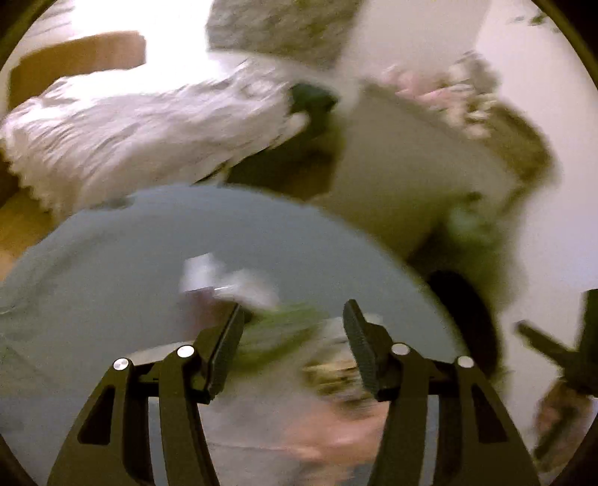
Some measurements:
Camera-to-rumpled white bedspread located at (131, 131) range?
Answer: 44.5cm
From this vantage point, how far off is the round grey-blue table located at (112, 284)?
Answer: 15.7cm
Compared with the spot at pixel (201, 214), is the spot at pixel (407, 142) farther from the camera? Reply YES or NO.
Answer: YES
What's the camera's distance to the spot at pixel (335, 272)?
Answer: 24.8cm
